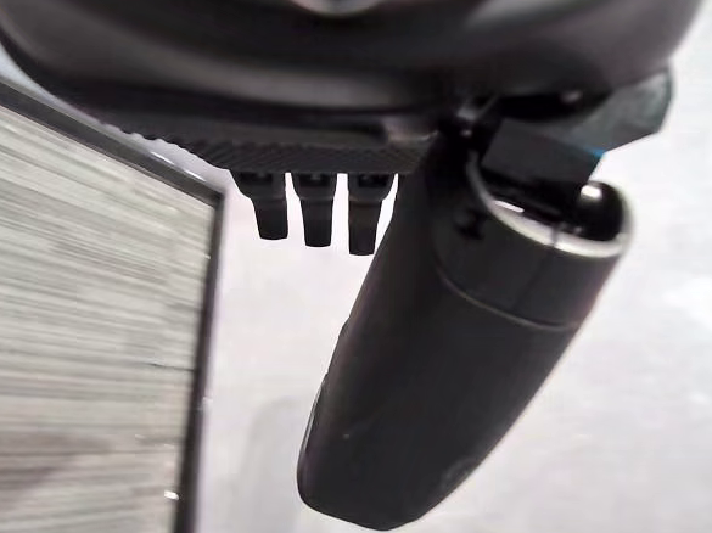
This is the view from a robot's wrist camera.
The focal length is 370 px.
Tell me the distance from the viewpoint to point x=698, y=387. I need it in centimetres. 27cm
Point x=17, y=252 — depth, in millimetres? 581mm
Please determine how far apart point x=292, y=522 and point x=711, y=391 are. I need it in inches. 17in
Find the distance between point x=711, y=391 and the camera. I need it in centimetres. 27cm
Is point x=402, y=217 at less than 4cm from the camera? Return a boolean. false
